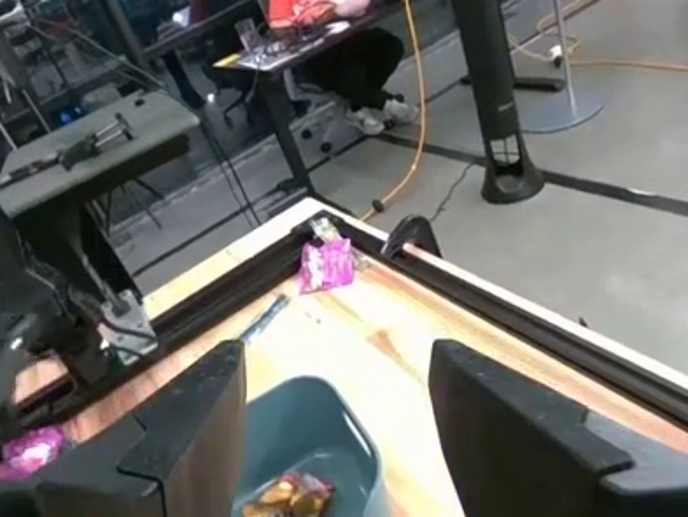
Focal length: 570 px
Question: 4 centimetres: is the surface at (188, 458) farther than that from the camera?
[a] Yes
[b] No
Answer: a

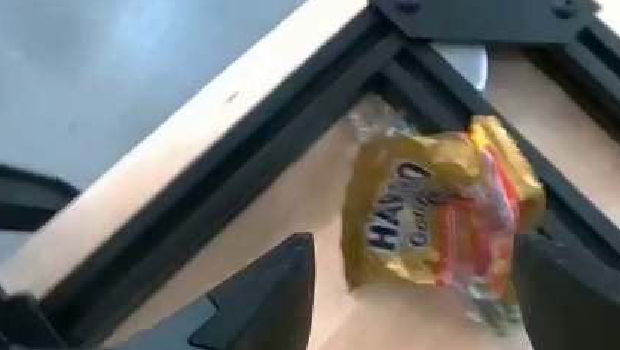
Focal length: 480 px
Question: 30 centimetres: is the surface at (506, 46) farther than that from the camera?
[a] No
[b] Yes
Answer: a

